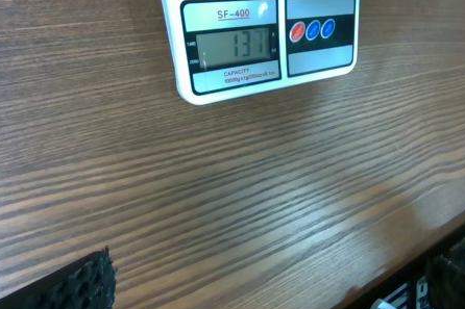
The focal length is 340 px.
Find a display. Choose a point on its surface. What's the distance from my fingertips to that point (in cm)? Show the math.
Where the fingertips would meet: pixel (276, 272), depth ≈ 9.5 cm
Display: pixel (230, 47), depth ≈ 21.3 cm
Forward = object depth − fingertip depth = 21.3 − 9.5 = 11.8 cm
Right of the fingertips ≈ -3.0 cm
Down from the fingertips ≈ -10.0 cm
Distance = √(forward² + right² + down²) = √(11.8² + (-3.0)² + (-10.0)²) = 15.8 cm
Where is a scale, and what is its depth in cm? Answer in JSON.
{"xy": [263, 20], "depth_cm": 22.0}
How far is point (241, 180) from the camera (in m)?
0.259
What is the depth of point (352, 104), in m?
0.309
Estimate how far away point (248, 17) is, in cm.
21.3
